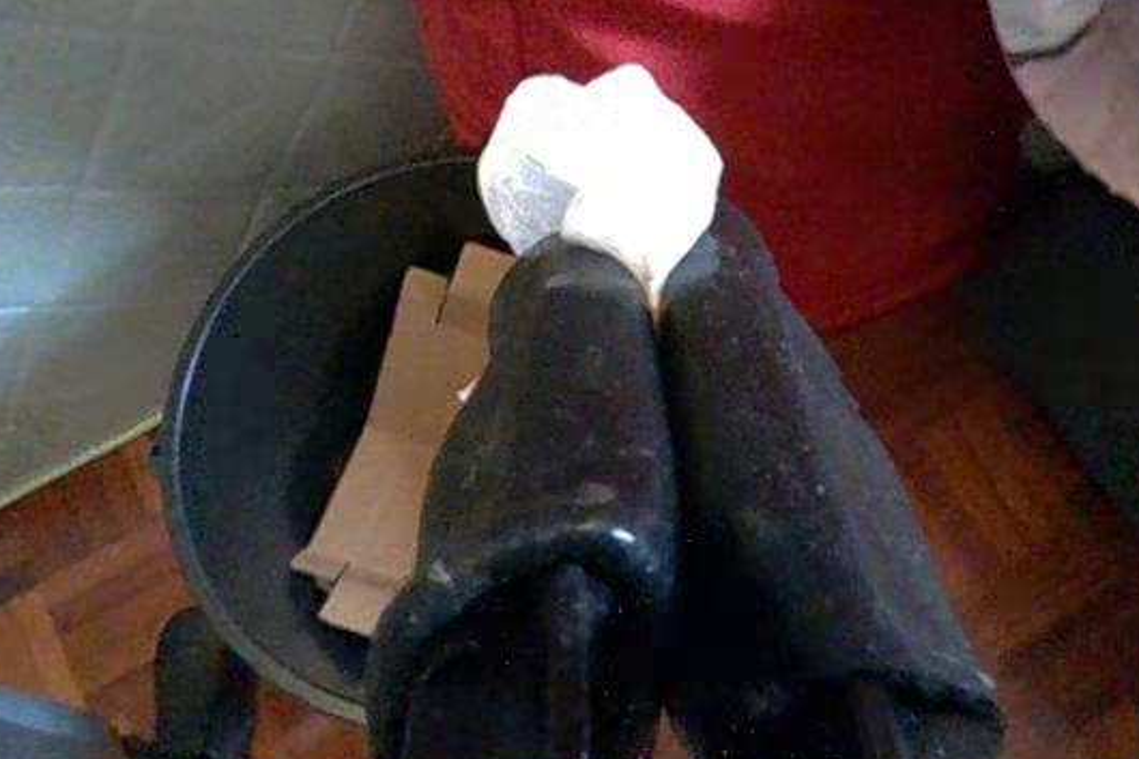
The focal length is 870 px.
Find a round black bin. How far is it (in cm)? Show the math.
Position in the image: (222, 467)
Edges: (234, 657), (369, 171)
Span in pixels = sqrt((369 - 234)^2 + (657 - 171)^2) = 504 px
True span ≈ 24.8 cm
Distance from the camera = focal length * true span / span in pixels = 870 * 24.8 / 504 = 42.8 cm
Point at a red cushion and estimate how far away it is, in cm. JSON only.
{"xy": [729, 16], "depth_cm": 36.7}
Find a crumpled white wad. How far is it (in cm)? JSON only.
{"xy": [600, 170], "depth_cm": 8.1}
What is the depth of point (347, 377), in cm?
54.3
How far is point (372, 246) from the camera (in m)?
0.490
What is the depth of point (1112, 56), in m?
0.368
